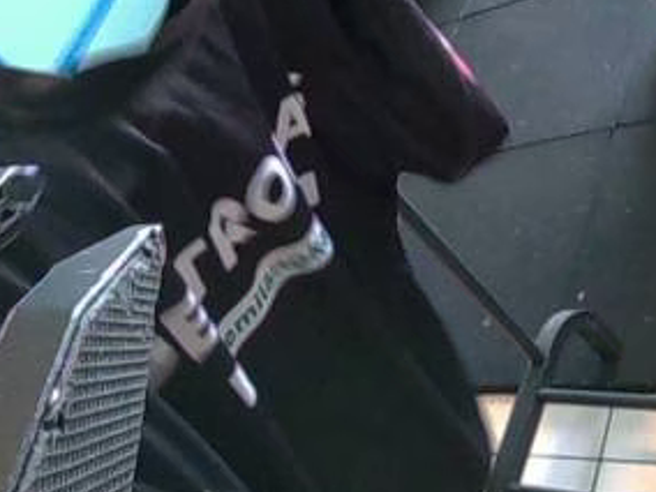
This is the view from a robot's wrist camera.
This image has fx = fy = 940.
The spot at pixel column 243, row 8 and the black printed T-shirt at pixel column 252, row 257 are 0.16 m apart.
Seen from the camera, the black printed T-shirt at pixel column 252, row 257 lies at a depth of 0.60 m.
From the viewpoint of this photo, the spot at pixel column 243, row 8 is 0.57 m away.
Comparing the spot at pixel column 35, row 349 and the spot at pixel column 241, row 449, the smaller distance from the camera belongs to the spot at pixel column 35, row 349.
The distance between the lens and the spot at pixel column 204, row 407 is 0.58 m.
